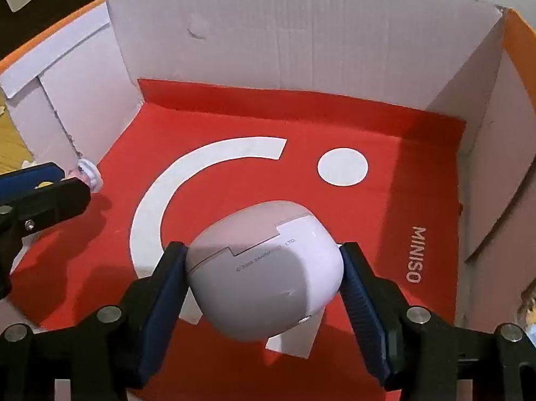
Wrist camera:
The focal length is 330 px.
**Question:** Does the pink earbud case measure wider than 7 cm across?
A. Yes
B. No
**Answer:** B

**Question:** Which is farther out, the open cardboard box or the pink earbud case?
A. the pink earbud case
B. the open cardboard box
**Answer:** B

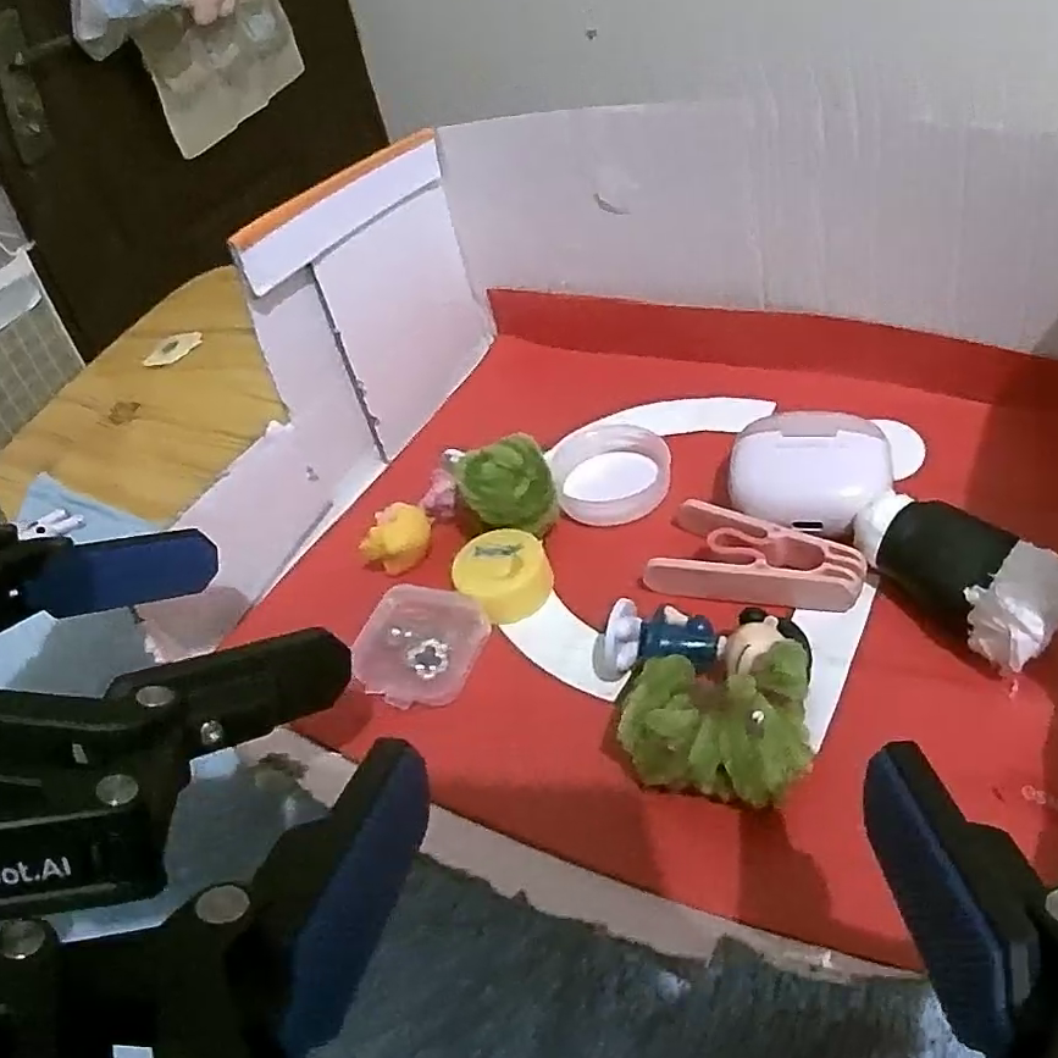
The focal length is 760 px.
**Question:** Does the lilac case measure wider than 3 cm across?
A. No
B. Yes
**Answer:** B

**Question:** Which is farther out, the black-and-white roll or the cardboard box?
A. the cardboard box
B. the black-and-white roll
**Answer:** A

